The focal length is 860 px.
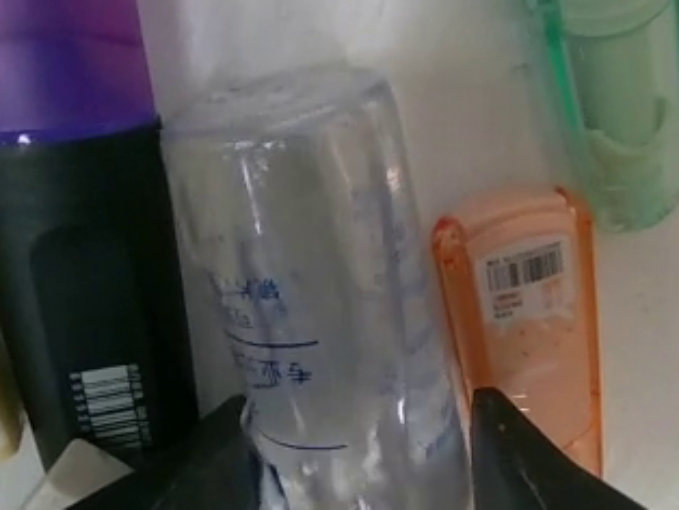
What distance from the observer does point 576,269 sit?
0.145m

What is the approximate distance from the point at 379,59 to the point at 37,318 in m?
0.065

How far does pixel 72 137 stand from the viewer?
115 mm

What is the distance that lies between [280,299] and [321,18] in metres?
0.045

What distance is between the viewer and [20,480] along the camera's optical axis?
146 millimetres

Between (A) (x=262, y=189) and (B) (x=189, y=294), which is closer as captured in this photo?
(A) (x=262, y=189)

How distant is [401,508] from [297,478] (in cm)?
1.7

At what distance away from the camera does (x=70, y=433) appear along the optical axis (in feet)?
0.426

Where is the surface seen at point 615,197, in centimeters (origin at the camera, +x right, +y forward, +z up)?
(4.8, 14.7, 1.0)

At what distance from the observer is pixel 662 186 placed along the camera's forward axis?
5.87 inches

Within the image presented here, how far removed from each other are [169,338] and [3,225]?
28 millimetres

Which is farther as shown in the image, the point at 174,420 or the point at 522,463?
the point at 174,420

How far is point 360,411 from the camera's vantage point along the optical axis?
0.125m

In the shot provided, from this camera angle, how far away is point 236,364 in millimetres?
130

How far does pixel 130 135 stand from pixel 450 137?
5.3 centimetres

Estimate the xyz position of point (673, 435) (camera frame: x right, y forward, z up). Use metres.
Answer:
(0.073, 0.180, -0.039)

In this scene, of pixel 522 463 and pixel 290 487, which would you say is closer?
pixel 522 463

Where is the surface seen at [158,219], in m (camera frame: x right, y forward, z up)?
(-0.026, 0.125, 0.005)

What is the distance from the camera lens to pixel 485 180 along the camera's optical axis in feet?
0.487

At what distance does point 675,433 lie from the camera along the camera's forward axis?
18.0 centimetres

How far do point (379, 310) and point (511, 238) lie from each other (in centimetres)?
3.2
